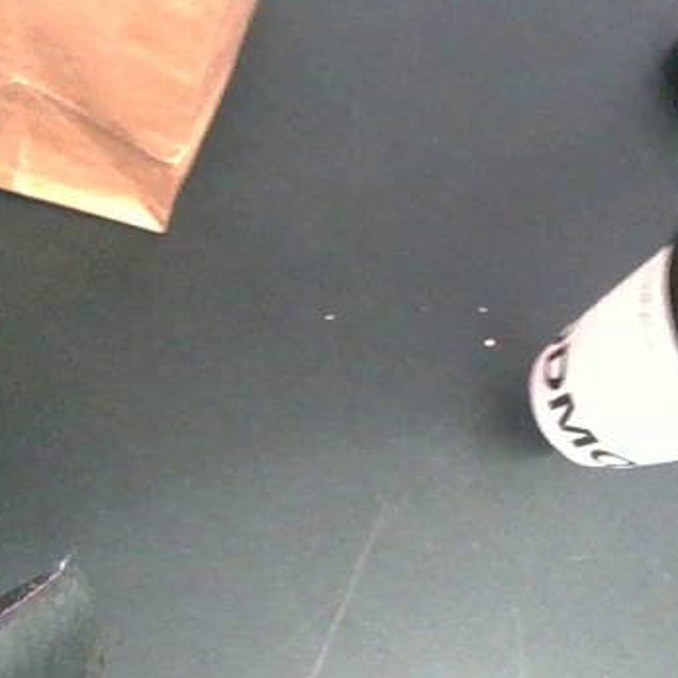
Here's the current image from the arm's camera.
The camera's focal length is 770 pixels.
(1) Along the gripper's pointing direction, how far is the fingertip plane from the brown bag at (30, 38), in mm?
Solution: 187
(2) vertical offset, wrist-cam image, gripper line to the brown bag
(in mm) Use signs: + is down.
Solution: -58
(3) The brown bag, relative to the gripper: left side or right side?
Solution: left
